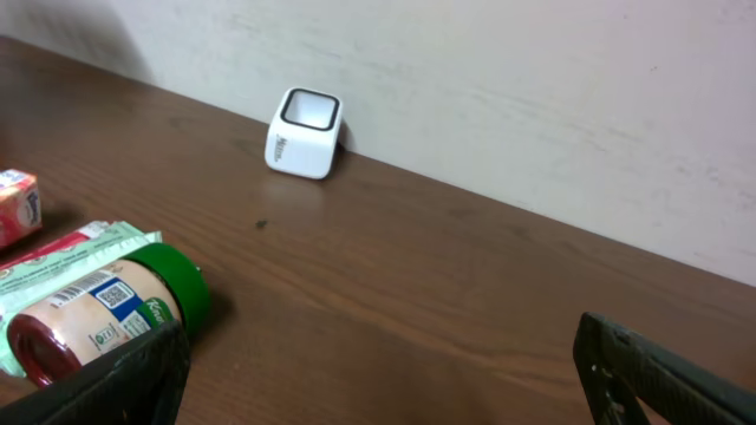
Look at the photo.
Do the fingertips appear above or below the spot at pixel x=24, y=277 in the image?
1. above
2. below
2
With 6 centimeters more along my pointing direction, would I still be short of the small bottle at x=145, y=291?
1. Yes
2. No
1
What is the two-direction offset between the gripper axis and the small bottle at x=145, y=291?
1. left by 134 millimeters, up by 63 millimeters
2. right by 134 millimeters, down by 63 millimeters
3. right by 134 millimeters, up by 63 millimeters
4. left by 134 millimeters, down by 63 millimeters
4
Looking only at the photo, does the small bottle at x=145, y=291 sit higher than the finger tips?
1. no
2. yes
2
